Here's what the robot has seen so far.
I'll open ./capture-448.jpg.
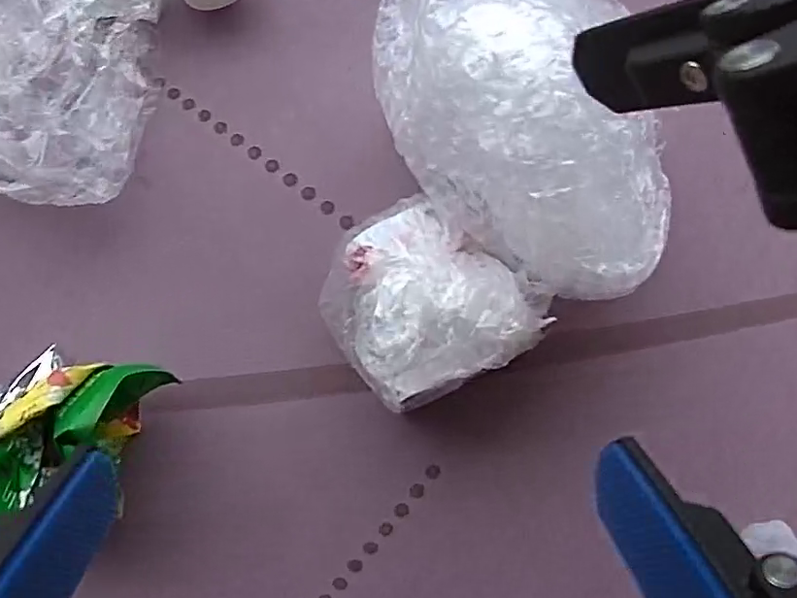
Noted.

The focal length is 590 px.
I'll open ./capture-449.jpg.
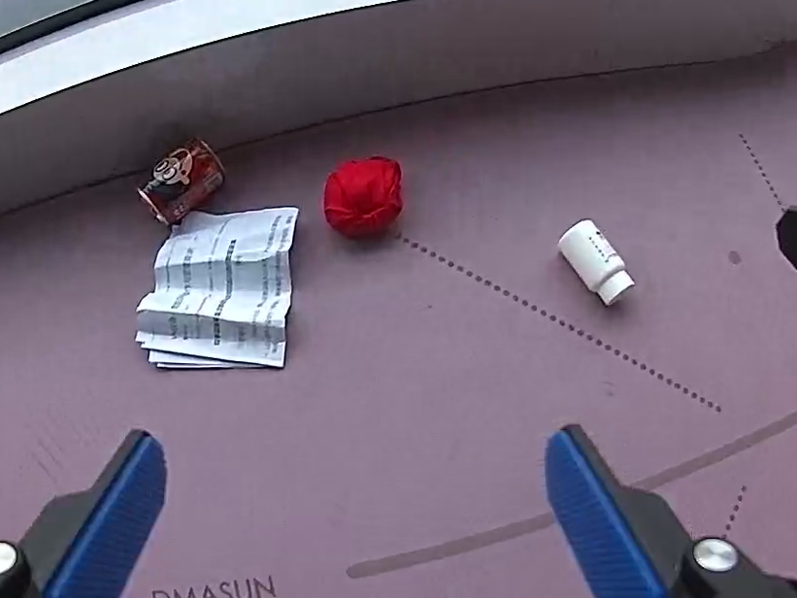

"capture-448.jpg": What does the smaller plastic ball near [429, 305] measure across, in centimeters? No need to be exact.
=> Looks like 6 centimetres.
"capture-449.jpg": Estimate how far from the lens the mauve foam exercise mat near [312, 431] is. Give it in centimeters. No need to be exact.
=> Close to 56 centimetres.
